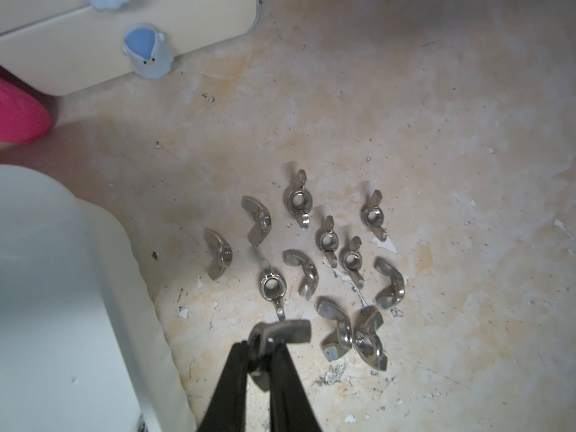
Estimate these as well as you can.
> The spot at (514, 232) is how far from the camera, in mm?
The depth is 210 mm.
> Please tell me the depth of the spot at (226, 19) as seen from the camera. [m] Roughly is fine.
Somewhere near 0.18 m.
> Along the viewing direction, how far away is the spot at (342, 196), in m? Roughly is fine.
Close to 0.19 m.
